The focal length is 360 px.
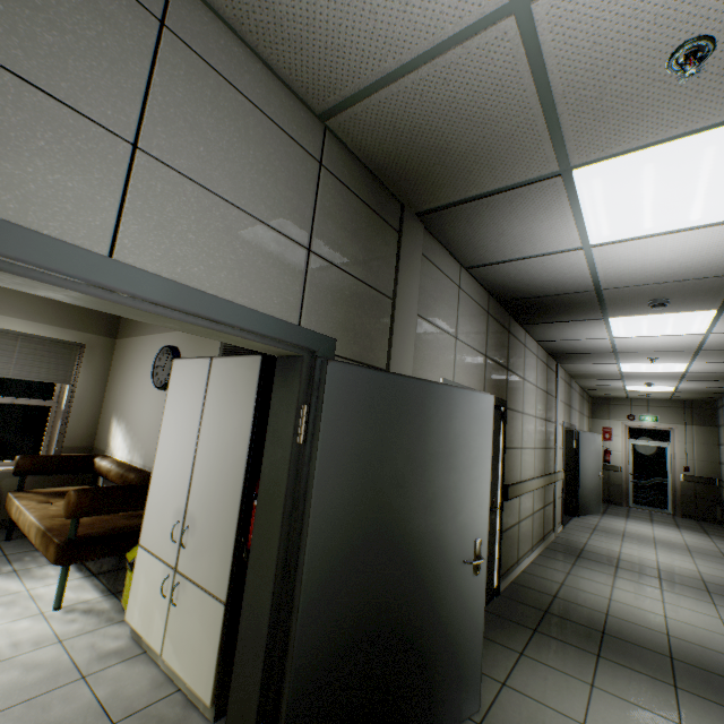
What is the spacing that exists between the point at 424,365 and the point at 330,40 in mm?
1989

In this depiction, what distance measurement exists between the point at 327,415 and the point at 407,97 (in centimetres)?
155

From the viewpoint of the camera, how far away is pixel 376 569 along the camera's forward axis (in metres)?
1.88

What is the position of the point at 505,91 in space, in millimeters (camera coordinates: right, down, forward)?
(641, -1214, 1622)

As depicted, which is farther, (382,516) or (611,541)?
(611,541)

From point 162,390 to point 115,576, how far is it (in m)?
1.93

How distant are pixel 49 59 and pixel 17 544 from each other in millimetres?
5177

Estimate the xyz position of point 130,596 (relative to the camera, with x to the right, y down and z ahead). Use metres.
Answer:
(-1.76, 1.79, 2.75)

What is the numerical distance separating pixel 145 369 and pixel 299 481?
3.94m

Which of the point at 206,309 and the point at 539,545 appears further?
the point at 539,545

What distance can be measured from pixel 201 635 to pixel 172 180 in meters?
2.47

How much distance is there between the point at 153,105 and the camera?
125 centimetres

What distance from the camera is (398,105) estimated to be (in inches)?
69.0

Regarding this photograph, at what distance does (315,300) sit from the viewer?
6.12 feet

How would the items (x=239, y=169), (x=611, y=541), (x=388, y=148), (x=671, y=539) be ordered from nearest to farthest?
1. (x=239, y=169)
2. (x=388, y=148)
3. (x=611, y=541)
4. (x=671, y=539)

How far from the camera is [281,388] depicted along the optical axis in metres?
1.84

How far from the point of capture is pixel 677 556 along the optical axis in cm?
634

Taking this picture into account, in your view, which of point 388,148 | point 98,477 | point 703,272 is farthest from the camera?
point 98,477

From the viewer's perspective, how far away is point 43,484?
4820mm

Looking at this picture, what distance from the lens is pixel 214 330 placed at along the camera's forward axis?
1426 millimetres

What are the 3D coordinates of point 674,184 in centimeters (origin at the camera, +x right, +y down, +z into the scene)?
(180, -102, 208)

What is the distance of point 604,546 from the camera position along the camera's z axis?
6434 mm
